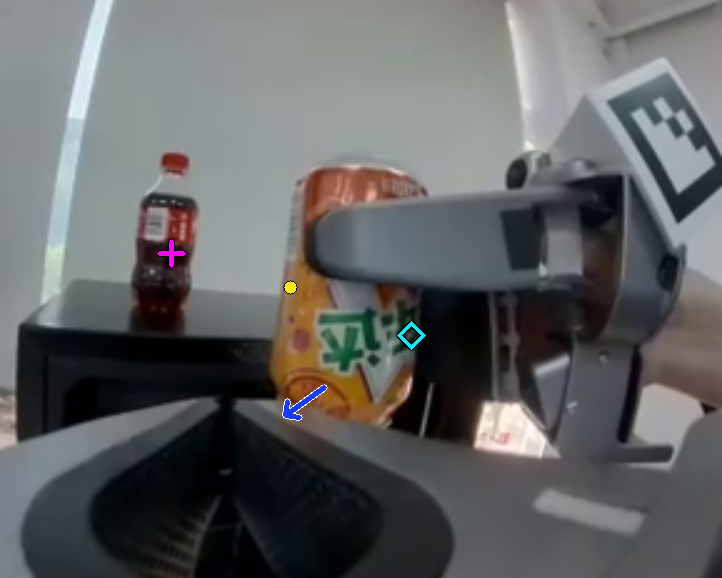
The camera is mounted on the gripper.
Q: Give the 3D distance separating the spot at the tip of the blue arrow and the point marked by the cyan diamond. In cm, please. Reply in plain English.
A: About 8.7 centimeters.
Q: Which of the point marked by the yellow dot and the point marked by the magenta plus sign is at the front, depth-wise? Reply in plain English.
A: the point marked by the yellow dot
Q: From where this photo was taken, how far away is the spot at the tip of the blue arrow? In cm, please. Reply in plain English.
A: About 8.3 centimeters from the camera.
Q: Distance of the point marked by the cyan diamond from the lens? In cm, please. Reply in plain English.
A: Approximately 15.9 centimeters.
